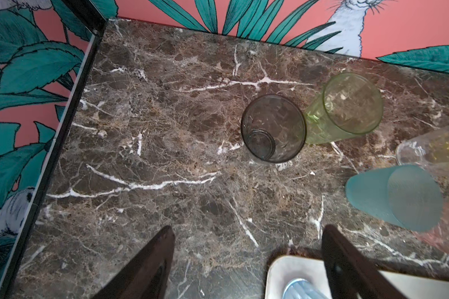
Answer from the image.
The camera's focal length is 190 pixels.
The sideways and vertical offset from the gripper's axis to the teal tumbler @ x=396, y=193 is 8 inches to the right and 4 inches down.
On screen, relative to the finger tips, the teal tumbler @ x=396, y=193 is higher.
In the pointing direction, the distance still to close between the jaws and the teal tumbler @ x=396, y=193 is 5 inches.
